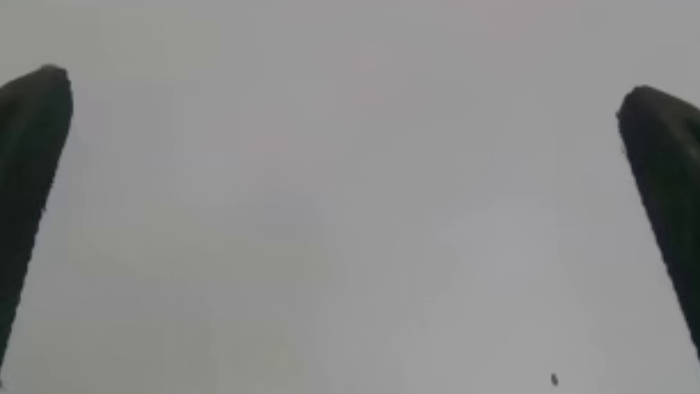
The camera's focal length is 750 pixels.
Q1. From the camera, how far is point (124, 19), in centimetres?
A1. ~37.9 cm.

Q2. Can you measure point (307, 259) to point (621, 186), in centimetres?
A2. ~13.6 cm.

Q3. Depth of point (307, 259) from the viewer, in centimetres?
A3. ~27.8 cm.

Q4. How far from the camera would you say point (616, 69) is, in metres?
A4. ~0.374 m.

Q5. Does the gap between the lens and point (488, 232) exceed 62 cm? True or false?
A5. False.

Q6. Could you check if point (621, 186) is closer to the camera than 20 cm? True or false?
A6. False.

